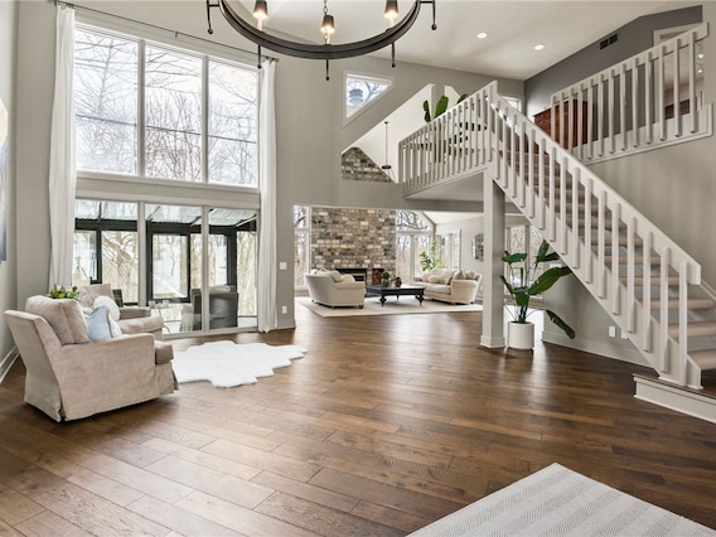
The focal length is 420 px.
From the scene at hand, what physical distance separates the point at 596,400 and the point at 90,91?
689cm

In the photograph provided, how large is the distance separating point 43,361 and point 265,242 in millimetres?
3999

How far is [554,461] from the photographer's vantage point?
243 centimetres

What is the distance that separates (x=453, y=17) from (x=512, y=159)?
322 centimetres

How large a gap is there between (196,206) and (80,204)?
4.95 ft

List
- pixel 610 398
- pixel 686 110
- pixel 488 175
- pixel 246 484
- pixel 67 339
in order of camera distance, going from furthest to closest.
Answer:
pixel 686 110 → pixel 488 175 → pixel 610 398 → pixel 67 339 → pixel 246 484

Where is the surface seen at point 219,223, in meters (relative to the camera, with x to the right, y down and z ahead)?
(-2.19, -0.71, 6.53)

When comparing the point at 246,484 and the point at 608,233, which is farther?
the point at 608,233

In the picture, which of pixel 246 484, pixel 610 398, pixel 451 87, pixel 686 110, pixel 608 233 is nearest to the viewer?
pixel 246 484

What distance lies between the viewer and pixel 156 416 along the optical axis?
3076 mm

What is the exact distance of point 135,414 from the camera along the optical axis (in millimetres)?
3121

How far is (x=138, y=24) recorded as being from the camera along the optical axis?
570 cm

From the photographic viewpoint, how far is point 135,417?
9.98ft

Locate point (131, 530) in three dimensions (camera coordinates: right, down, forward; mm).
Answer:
(-973, 1122, 1753)

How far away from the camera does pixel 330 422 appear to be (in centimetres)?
298

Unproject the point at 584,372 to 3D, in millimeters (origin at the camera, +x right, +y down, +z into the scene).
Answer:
(2313, 1067, 4379)

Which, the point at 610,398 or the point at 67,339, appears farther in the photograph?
the point at 610,398

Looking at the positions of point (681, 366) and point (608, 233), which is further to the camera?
point (608, 233)

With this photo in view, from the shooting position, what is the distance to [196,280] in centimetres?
631

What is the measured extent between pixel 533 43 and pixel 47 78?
301 inches

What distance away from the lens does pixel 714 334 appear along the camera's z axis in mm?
3646

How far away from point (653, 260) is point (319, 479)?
3.80 metres

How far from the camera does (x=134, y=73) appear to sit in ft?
19.1
